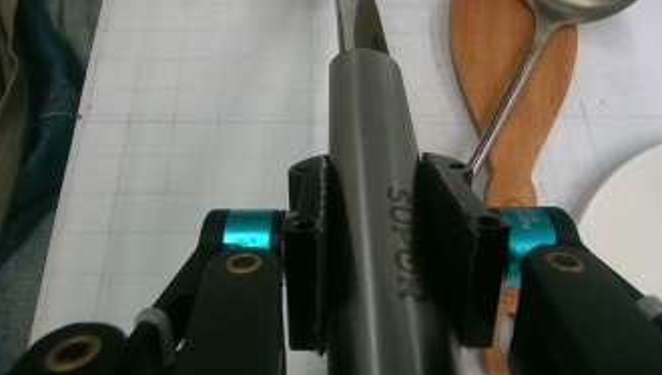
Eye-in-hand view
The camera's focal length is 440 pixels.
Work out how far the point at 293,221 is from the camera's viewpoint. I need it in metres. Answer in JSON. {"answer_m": 0.079}
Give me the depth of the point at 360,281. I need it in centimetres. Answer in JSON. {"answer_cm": 8.6}
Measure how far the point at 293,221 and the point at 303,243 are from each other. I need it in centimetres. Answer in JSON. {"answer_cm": 0.5}
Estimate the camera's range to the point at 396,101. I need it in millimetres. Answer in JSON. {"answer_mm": 140}
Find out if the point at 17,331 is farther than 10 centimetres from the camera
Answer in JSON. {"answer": true}
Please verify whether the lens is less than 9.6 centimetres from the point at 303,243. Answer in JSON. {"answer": true}
